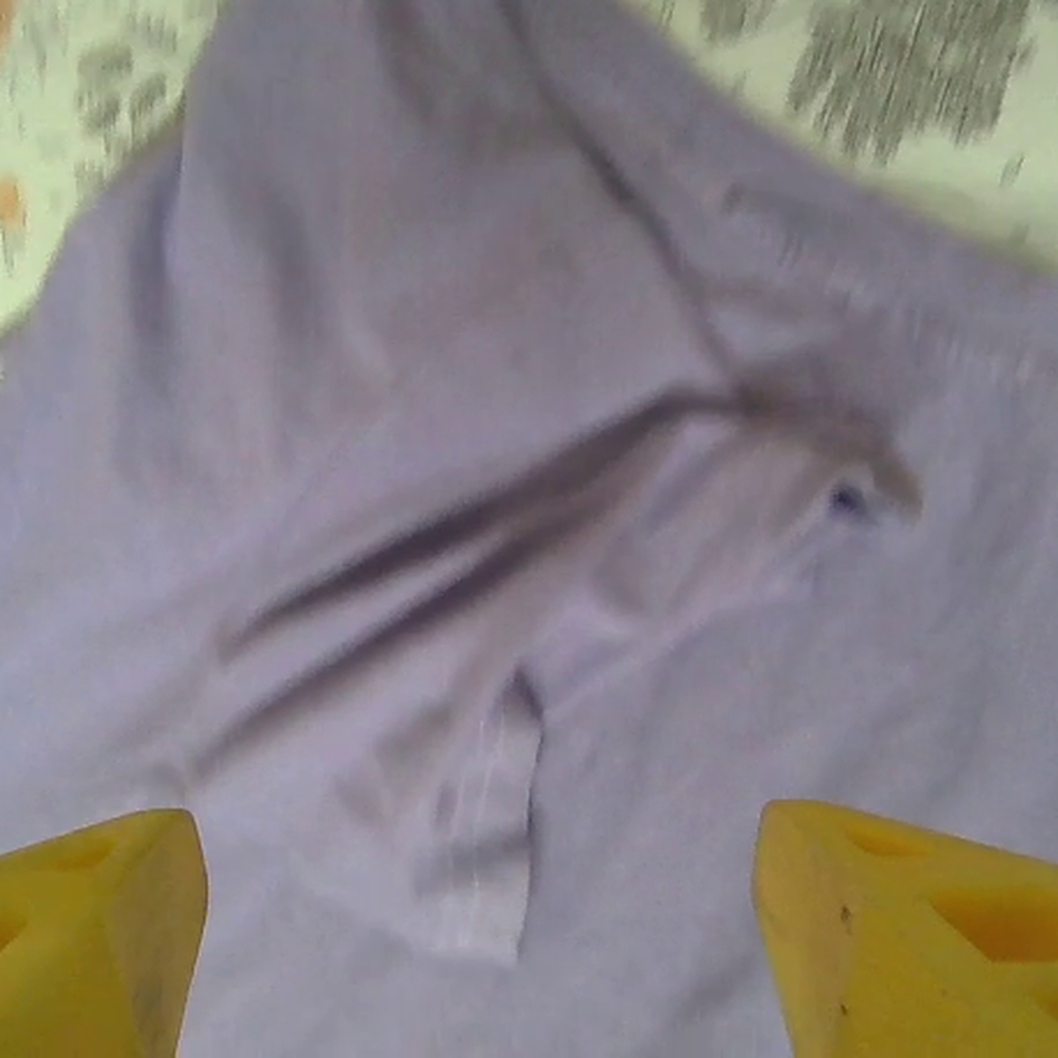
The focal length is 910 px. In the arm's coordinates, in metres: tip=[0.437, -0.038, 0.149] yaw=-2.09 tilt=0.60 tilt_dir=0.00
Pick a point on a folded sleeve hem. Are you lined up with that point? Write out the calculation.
Folded sleeve hem: pixel (486, 851)
Spot straight below the gripper: (652, 686)
Offset right in the picture ≈ -0.044 m
Offset up in the picture ≈ -0.042 m
Picture right, in the arm's axes = (cos(yaw), sin(yaw)) = (cos(-2.09), sin(-2.09)) = (-0.496, -0.868)
Picture up, in the arm's axes = (-sin(yaw), cos(yaw)) = (0.868, -0.496)
Move = offset right × picture right + offset up × picture up = -0.044 × (-0.496, -0.868) + (-0.042) × (0.868, -0.496) = (-0.015, 0.059) m
Target = tip + move = (0.437, -0.038) + (-0.015, 0.059) = (0.422, 0.021) m
Distance to move = √((-0.015)² + 0.059²) = 0.061 m
Lined up (within 0.02 m)? 0.061 ≥ 0.02, so no
